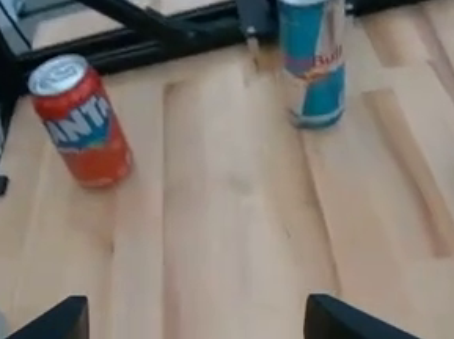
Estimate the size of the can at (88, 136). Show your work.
True size: about 12.8 cm
Endpoints: (50, 59), (112, 182)
Size in the image = sqrt((112 - 50)^2 + (182 - 59)^2) = 138 px
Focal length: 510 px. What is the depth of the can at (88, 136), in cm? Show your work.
Depth = focal length * true size / size in the image = 510 * 12.8 / 138 = 47.3 cm
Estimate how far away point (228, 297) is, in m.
0.404
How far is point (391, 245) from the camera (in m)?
0.393
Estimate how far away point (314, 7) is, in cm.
39.3
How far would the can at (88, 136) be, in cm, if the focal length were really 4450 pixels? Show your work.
Depth = focal length * true size / size in the image = 4450 * 12.8 / 138 = 412.8 cm
